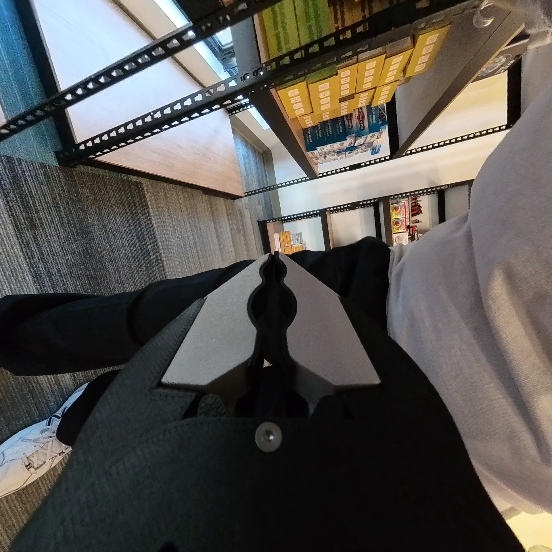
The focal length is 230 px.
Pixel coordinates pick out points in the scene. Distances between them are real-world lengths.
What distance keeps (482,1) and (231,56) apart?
1399 millimetres

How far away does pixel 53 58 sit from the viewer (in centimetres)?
62.7

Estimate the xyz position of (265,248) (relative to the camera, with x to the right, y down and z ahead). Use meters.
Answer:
(-0.103, -0.275, 2.345)

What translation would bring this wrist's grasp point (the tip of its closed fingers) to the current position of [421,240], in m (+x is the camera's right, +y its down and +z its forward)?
(0.146, -0.021, 0.080)

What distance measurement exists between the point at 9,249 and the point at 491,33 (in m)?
1.194

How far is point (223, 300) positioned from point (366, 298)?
0.637 feet

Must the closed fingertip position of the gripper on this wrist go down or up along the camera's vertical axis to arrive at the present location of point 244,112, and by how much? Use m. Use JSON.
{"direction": "up", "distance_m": 1.243}

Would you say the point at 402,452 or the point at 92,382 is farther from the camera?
the point at 92,382

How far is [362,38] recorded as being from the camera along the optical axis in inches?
17.06

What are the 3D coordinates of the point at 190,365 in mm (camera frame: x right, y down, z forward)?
(-26, 27, 70)

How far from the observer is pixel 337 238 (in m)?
2.694

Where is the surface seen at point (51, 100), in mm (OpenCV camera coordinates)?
(-434, -339, 446)

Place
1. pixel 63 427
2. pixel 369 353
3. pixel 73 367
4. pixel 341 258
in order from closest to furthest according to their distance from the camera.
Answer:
pixel 369 353, pixel 341 258, pixel 73 367, pixel 63 427

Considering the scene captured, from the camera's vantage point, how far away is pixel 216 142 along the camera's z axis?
1.452 metres

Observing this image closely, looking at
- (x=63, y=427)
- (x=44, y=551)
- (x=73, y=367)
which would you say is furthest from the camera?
(x=63, y=427)

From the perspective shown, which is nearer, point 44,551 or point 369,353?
point 44,551

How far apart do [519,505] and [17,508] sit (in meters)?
0.920

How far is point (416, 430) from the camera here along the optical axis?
0.054 meters

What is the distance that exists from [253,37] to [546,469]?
2.387ft

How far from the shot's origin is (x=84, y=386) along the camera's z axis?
2.189 ft

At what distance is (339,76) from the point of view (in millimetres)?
698

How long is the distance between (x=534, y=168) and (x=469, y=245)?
56 mm

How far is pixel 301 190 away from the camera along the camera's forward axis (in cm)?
268.7

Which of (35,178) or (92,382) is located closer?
(92,382)

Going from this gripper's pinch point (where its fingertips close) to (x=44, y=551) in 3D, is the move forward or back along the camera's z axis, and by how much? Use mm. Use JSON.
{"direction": "back", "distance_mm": 116}

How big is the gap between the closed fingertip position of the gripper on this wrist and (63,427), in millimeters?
705

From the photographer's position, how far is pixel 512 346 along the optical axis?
0.136m
